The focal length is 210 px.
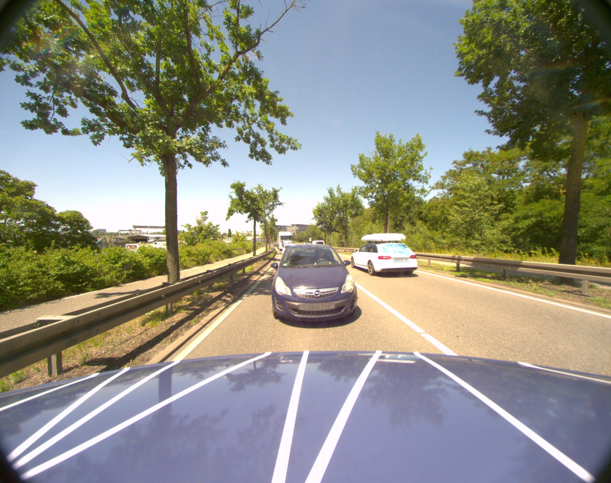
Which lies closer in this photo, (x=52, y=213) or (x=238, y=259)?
(x=52, y=213)

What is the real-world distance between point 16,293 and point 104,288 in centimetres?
211

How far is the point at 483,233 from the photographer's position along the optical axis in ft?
62.7

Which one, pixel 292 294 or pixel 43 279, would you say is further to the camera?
pixel 43 279

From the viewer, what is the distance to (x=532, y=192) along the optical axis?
19.0m

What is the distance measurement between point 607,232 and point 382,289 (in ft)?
43.2

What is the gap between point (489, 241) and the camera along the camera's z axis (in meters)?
17.7

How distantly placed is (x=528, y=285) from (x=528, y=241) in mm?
16642

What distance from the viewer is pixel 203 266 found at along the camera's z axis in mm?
14041

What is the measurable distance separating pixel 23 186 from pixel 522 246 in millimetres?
32686

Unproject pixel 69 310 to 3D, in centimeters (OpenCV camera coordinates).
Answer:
(-563, 158, 509)

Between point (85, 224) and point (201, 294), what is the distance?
11.8 m

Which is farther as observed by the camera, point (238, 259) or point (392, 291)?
point (238, 259)

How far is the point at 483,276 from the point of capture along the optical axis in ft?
27.4

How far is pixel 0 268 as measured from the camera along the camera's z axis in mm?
4609

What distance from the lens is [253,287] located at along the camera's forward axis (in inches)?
321

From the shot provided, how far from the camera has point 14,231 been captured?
8.84m

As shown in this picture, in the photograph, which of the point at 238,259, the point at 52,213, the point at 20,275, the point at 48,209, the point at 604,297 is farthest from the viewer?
the point at 238,259

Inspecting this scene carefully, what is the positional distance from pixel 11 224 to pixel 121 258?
610cm

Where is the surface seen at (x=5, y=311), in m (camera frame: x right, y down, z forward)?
(-6.48, 1.45, 4.61)

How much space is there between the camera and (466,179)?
18.2 meters

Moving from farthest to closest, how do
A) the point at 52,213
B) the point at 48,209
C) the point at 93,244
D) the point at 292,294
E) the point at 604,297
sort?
the point at 93,244 > the point at 48,209 > the point at 52,213 > the point at 604,297 > the point at 292,294

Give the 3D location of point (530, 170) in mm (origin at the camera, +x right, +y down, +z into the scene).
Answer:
(23541, -7689, 22621)
